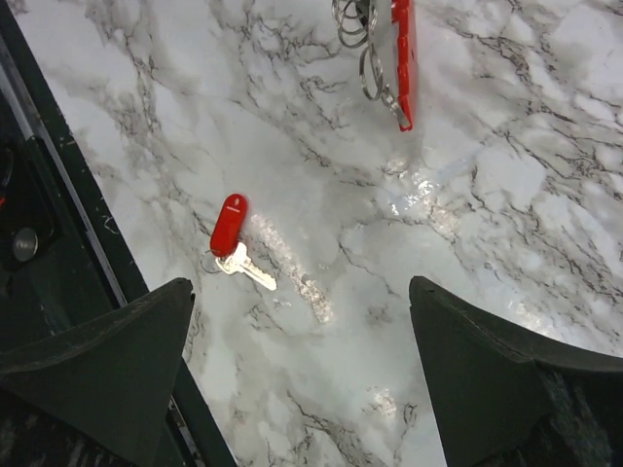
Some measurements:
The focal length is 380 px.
Question: If I'm looking through this camera, how far away is the red-headed key at pixel (x=229, y=224)?
Answer: 282 millimeters

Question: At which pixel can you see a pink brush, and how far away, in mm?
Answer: not in this picture

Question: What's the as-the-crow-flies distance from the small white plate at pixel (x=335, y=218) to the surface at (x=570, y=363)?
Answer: not in the image

